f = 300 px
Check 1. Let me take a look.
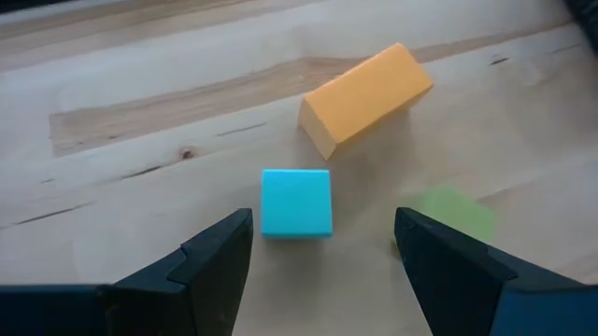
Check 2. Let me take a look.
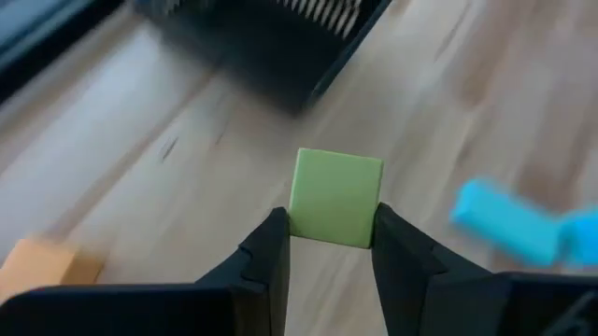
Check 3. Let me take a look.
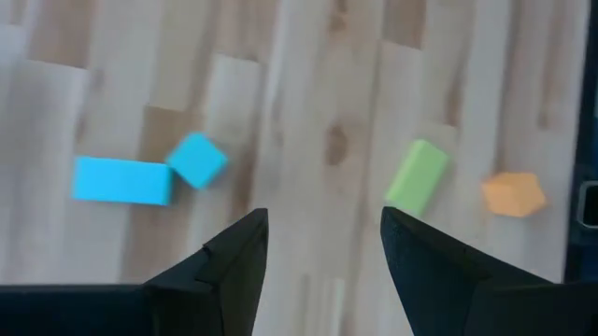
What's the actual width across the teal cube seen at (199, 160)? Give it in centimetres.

3.3 cm

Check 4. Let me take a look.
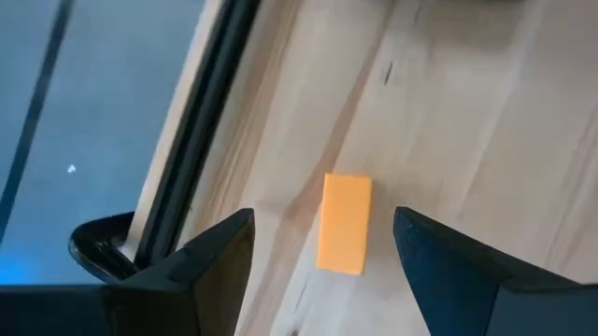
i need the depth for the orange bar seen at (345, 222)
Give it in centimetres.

18.5 cm

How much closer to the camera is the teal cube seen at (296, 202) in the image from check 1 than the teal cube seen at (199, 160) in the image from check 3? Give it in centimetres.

7.2 cm

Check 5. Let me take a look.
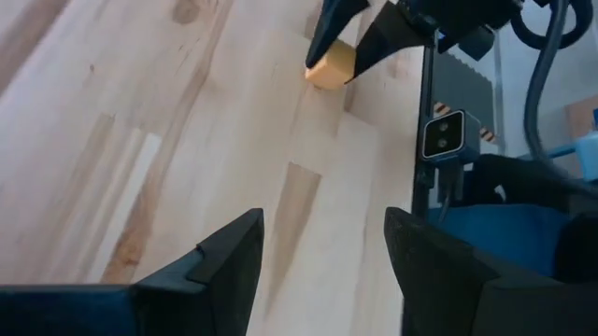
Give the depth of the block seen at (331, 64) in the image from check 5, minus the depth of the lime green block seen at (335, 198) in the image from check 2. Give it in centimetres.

14.6 cm

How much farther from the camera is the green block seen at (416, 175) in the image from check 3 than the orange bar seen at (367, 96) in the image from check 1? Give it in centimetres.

10.8 cm

